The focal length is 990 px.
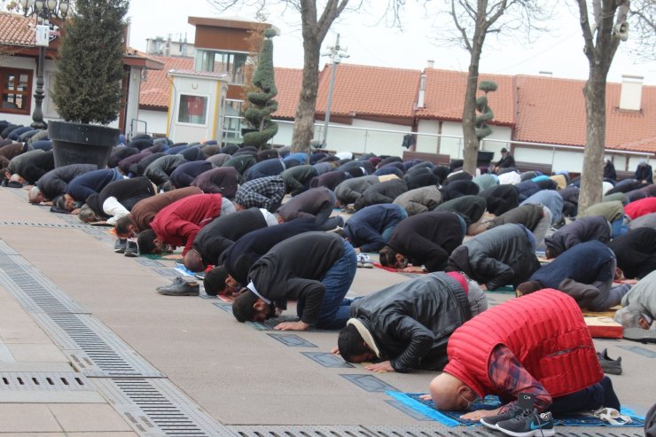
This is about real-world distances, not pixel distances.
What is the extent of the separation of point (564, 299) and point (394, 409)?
1.25 meters

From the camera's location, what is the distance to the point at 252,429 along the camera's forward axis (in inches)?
216

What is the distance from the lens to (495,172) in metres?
28.6

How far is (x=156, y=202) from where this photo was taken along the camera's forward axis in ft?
42.4

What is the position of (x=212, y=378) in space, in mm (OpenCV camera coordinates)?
(-773, 1066, 6633)

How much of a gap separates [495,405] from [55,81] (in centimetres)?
1500

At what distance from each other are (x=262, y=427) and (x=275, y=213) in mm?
9153

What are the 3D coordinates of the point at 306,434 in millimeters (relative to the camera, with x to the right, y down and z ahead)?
(-120, 1193, 5477)

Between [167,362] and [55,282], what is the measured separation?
3.40 m

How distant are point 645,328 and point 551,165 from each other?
28242mm

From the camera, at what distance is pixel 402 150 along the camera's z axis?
1489 inches

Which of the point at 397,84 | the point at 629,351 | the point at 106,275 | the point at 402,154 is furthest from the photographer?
the point at 397,84

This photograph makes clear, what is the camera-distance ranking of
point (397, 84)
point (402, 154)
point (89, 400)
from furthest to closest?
1. point (397, 84)
2. point (402, 154)
3. point (89, 400)

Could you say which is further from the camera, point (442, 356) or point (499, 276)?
point (499, 276)

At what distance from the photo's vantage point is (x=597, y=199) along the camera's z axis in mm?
18297

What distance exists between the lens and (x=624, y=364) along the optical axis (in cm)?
800

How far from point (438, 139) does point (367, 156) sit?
8796 millimetres

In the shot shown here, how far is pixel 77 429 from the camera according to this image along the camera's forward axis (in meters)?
5.21

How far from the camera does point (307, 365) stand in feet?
23.6

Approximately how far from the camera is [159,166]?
20.2 m

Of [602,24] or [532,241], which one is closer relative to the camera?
[532,241]

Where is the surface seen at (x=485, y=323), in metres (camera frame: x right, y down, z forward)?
(0.94, 0.62, 5.93)

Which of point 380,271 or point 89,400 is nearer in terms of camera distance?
point 89,400
